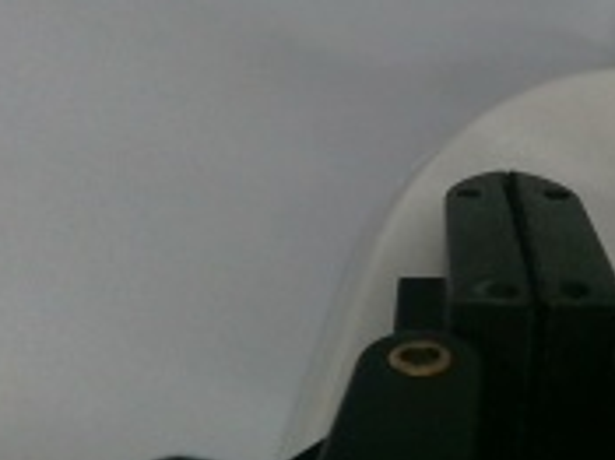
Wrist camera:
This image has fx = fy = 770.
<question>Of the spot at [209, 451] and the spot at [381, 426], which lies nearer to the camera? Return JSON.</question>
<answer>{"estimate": "spot at [381, 426]"}</answer>
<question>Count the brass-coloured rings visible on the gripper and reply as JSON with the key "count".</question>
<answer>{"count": 1}</answer>
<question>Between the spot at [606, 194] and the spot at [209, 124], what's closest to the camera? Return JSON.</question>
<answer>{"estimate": "spot at [606, 194]"}</answer>
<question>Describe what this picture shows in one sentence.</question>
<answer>A dark robot gripper reaches in from the lower right over a pale, round-edged surface, with a plain grey area filling the rest of the blurry view.</answer>
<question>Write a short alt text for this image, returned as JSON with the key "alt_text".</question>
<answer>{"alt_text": "Blurry close-up of a black gripper above a pale curved-edged surface against a plain grey background"}</answer>
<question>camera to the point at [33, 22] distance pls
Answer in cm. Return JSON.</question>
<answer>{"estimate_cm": 14.8}</answer>
